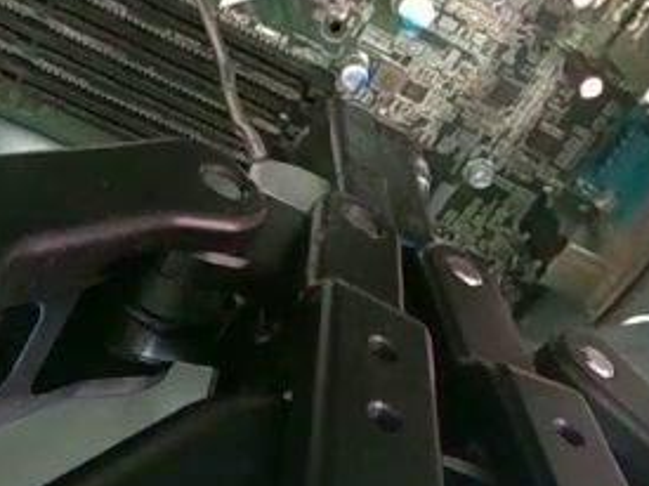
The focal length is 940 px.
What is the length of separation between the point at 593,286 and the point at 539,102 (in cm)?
4.6

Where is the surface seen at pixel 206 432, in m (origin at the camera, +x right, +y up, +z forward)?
(-0.010, -0.017, 0.082)

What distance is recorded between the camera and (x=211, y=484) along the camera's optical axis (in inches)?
3.04

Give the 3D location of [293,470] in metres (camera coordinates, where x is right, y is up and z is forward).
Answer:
(-0.003, -0.018, 0.076)

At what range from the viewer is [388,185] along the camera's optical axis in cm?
14.3

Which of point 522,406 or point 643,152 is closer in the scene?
point 522,406

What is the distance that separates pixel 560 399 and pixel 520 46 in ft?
0.448

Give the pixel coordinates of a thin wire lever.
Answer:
[215, 34]

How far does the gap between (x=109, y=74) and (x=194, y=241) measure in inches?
5.02

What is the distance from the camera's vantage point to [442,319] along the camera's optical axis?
0.374ft

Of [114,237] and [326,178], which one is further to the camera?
[326,178]

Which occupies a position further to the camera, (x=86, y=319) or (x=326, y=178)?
(x=326, y=178)

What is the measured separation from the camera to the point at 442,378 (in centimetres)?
10.8

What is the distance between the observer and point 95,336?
0.108 meters

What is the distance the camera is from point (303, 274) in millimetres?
108

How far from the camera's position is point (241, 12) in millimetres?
213

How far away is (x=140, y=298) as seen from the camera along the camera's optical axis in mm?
107

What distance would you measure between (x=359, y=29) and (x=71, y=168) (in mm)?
130
